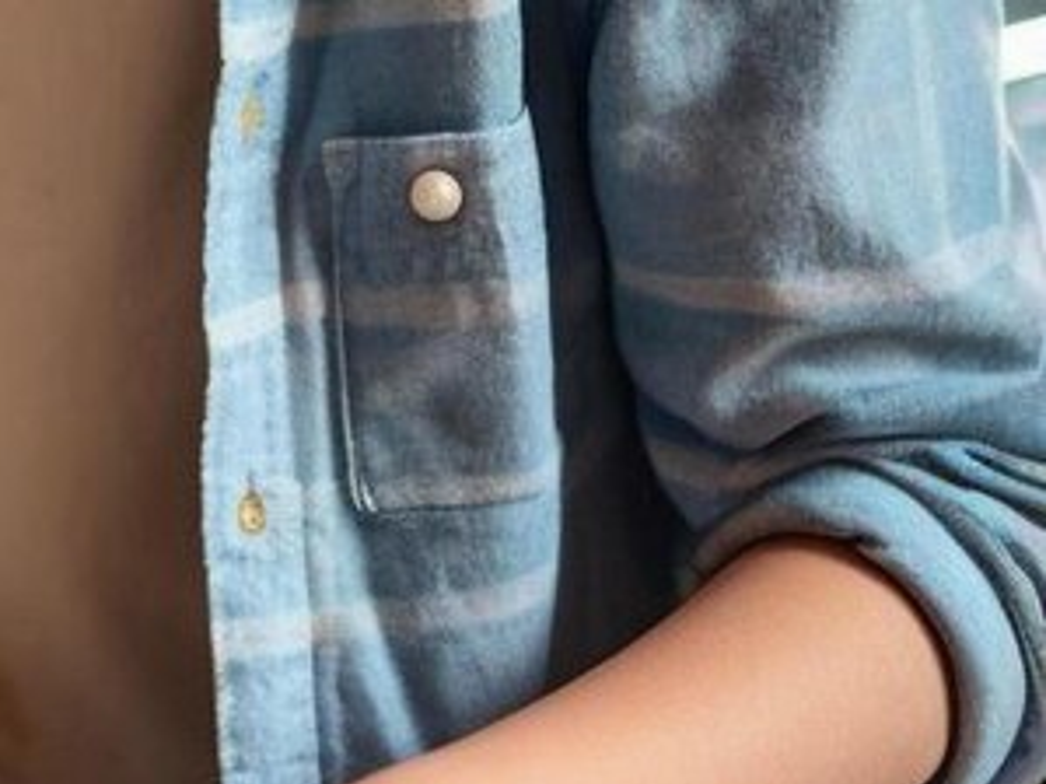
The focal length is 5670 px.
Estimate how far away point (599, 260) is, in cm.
173.7
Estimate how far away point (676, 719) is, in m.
1.56
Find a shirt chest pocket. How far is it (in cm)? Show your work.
Location: (442, 320)
Endpoints: (432, 138), (453, 505)
Size in pixels = √((453 − 432)² + (505 − 138)²) = 368 px
True size ≈ 11.0 cm
Distance from the camera = focal length × true size / size in pixels = 5670 × 11.0 / 368 = 169.5 cm
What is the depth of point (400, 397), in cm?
170.9
